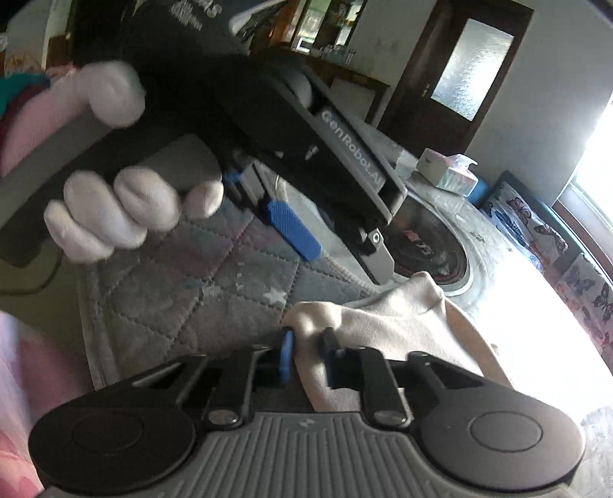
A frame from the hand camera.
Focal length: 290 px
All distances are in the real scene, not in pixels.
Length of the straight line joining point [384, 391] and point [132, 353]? It comes to 0.15 meters.
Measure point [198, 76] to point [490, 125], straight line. roughly 2.29 meters
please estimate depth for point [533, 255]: It's 1.32 meters away.
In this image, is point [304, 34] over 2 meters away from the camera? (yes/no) yes
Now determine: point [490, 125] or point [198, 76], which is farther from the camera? It's point [490, 125].
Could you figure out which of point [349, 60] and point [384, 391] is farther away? Point [349, 60] is further.
